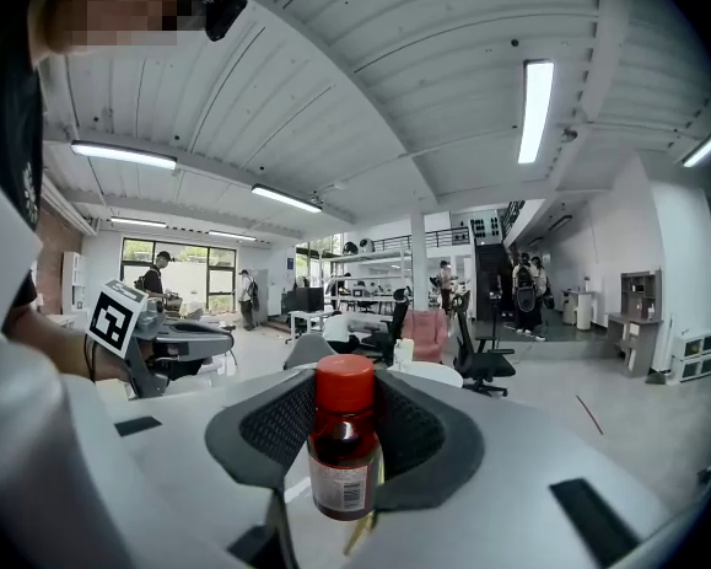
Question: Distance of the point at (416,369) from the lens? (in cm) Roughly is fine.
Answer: 124 cm.

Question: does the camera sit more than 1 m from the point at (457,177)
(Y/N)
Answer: Y.

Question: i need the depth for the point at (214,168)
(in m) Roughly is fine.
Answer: Somewhere near 1.81 m.

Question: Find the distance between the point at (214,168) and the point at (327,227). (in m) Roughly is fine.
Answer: That's roughly 3.16 m.

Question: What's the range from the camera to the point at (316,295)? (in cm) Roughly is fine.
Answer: Roughly 355 cm from the viewpoint.

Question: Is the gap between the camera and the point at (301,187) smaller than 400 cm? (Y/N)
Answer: Y.

